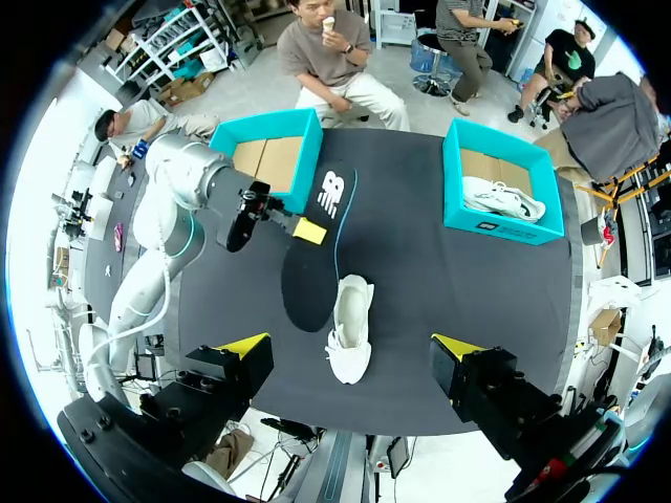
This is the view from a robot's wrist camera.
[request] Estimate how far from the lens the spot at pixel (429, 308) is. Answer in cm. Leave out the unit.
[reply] 56.3
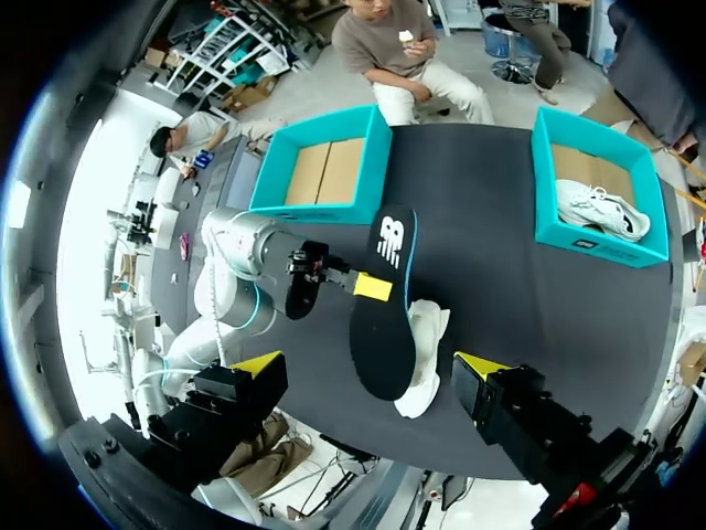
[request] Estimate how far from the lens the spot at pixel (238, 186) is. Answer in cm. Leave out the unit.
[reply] 108.3
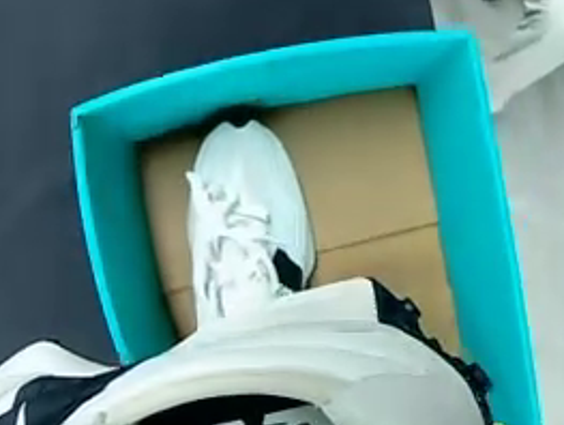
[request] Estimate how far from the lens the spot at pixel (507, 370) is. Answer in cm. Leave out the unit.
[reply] 33.7
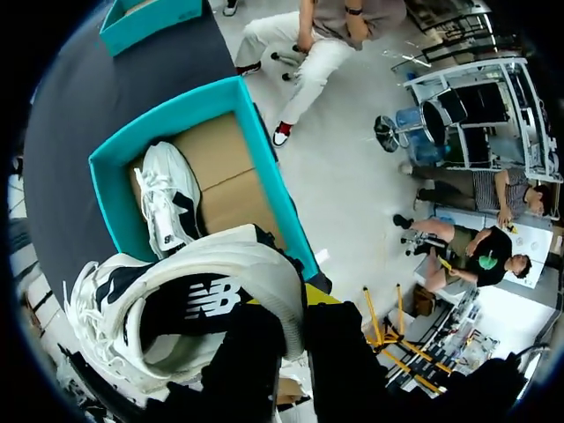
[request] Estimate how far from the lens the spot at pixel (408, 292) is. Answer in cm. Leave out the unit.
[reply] 205.9
